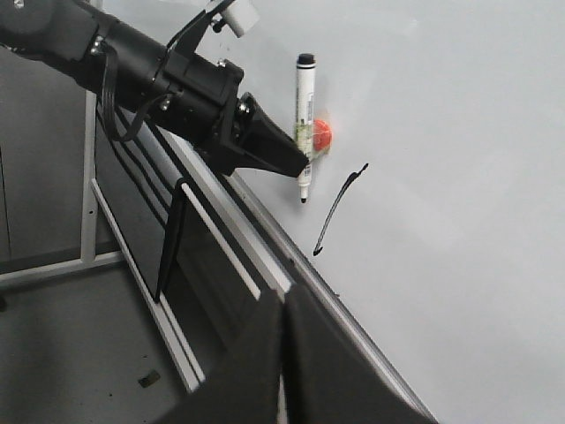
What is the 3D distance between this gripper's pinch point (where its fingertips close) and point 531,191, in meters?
0.195

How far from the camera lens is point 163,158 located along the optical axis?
26.51 inches

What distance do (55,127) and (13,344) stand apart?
554mm

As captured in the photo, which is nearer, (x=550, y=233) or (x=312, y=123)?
(x=550, y=233)

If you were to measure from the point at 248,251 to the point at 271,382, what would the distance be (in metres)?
0.440

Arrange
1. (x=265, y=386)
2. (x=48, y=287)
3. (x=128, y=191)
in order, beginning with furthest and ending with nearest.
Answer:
(x=48, y=287)
(x=128, y=191)
(x=265, y=386)

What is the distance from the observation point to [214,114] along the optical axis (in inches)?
12.28

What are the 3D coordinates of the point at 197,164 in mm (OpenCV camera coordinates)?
(-121, -52, 586)

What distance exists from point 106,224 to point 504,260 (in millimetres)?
1153

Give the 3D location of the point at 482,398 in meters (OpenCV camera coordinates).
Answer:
(0.132, 0.132, 0.294)

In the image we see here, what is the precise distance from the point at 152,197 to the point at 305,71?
0.478 meters

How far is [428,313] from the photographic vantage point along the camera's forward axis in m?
0.318

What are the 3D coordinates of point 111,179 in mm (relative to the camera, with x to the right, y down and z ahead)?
(-363, -48, 905)

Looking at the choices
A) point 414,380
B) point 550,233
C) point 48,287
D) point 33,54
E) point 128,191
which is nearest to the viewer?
point 550,233

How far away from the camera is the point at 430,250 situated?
309 mm

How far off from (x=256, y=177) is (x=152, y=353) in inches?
34.32

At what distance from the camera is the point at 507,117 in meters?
0.254

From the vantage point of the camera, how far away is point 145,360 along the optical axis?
1141 millimetres

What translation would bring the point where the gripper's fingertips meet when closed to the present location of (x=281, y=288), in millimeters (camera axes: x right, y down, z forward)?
(-6, 59, 343)

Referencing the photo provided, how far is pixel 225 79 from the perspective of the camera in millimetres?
314

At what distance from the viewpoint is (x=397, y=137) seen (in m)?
0.317

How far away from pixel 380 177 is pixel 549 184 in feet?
0.394

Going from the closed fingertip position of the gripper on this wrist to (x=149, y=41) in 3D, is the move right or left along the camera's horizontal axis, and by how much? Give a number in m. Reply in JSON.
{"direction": "left", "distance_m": 0.095}

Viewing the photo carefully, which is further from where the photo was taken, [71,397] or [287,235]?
[71,397]

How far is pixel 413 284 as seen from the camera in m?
0.326

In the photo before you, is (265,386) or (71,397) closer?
(265,386)

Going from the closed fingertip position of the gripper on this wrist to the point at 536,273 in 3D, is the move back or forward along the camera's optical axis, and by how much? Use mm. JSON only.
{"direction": "forward", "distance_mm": 136}
